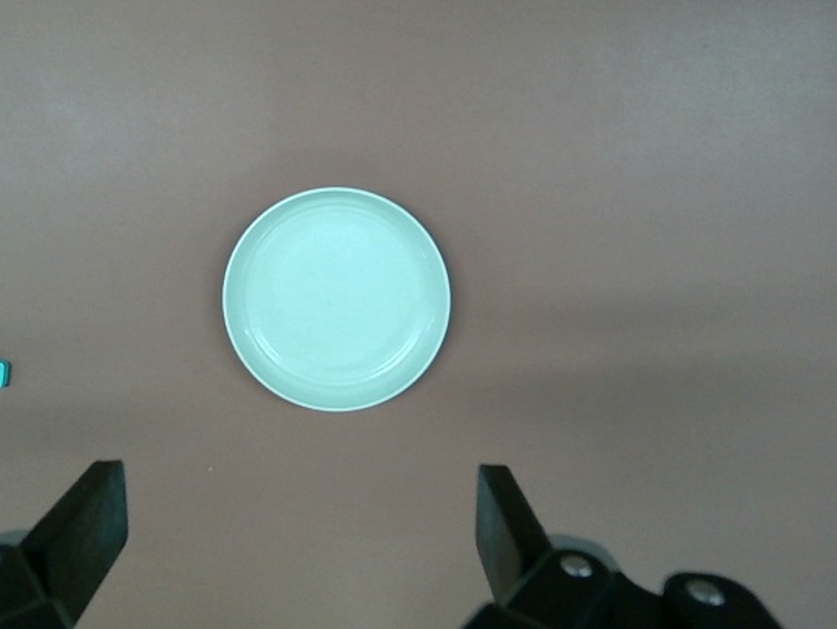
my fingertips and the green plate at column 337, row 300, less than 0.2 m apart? No
